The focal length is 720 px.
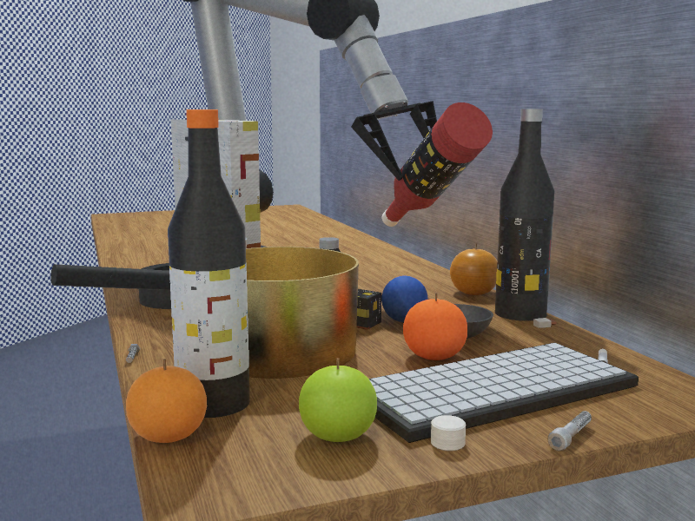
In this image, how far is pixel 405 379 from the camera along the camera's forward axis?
776 millimetres

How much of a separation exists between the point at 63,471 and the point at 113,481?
0.177 m

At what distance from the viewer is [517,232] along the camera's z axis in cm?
102.6

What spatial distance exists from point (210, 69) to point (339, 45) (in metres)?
0.258

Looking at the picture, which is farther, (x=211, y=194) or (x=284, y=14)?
(x=284, y=14)

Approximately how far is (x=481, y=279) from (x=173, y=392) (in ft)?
2.083

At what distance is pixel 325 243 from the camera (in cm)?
110.4

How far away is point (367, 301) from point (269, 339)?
8.56 inches

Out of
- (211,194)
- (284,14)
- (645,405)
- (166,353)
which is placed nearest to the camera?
(211,194)

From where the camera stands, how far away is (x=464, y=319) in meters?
0.872

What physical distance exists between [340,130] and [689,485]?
1.397 m

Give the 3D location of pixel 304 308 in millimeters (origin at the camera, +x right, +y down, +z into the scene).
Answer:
(-48, 54, 813)

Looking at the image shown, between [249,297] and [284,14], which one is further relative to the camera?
[284,14]

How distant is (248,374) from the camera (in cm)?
74.6

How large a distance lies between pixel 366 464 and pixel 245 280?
219 mm

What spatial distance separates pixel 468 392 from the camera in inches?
29.20

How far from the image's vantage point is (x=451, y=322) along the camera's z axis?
0.854 metres

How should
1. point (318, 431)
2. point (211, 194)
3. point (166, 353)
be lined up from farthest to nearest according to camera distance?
point (166, 353)
point (211, 194)
point (318, 431)

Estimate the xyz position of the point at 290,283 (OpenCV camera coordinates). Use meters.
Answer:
(-0.063, 0.026, 0.801)

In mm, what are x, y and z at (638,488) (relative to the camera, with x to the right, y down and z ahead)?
(418, 327, 1037)

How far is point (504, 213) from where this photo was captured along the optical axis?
1.038m

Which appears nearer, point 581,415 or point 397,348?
point 581,415

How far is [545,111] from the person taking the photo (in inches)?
46.42
